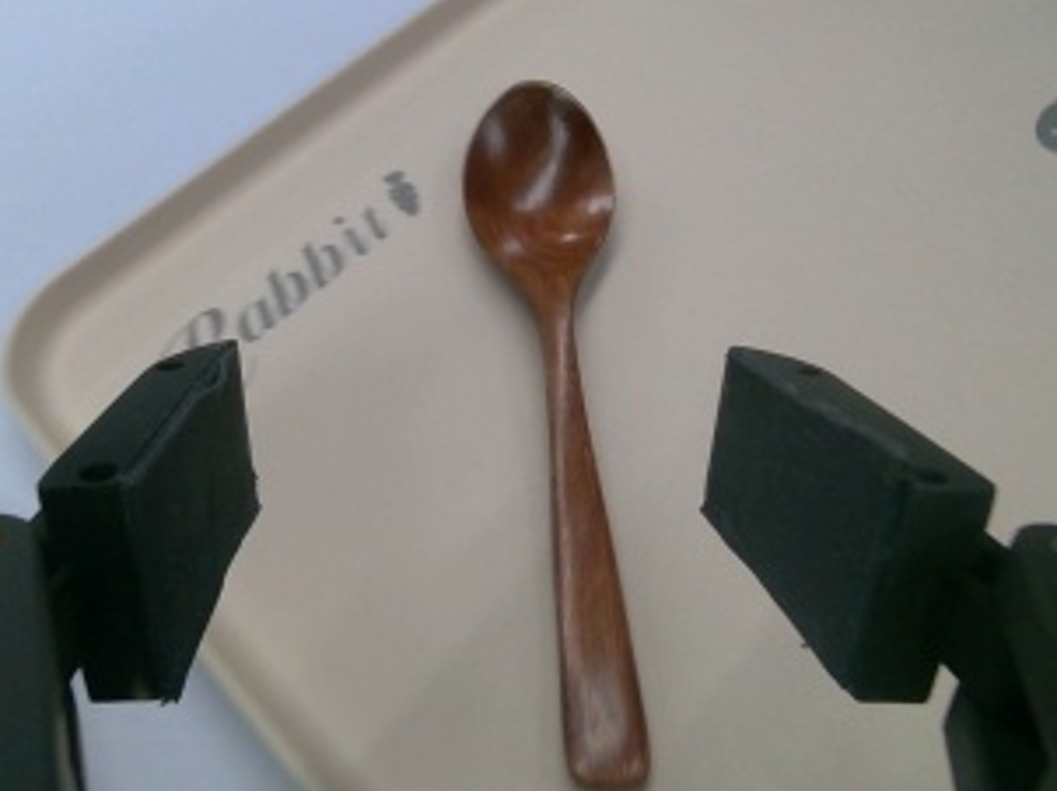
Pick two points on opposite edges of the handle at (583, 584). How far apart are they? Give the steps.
True size ≈ 10.9 cm
Edges: (545, 316), (613, 790)
Size in pixels = √((613 - 545)² + (790 - 316)²) = 479 px
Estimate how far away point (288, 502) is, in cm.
18.5
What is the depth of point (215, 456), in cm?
9.5
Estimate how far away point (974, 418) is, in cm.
17.1
